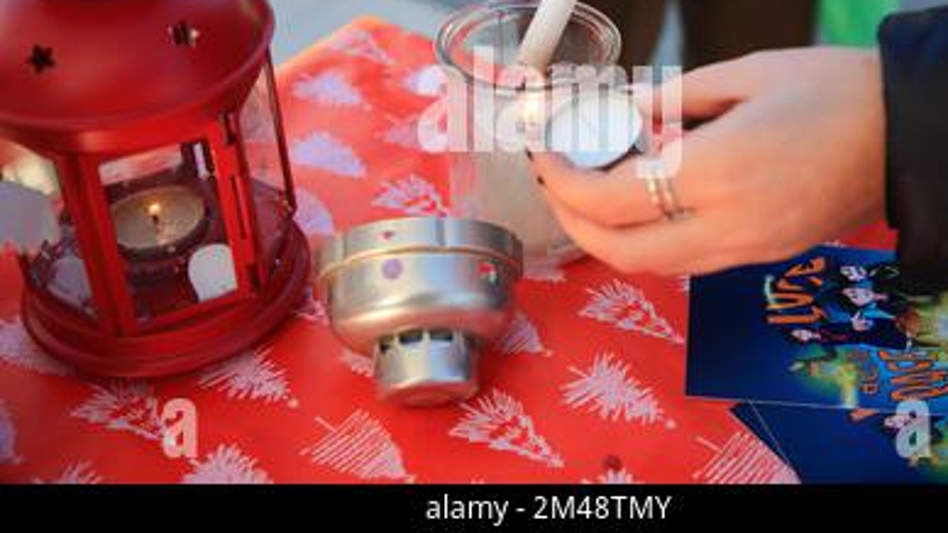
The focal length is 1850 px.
Question: Can the hand, opened 3 cm, get around the metal candle holder? (Y/N)
Answer: N.

Question: How wide do my fingers need to spread to hold the tea light candle located at [157, 221] in cm? Digits only.
Answer: 3.7

Question: Estimate the distance from the camera to the metal candle holder. Report lengths in cm. Digits only.
Answer: 70.5

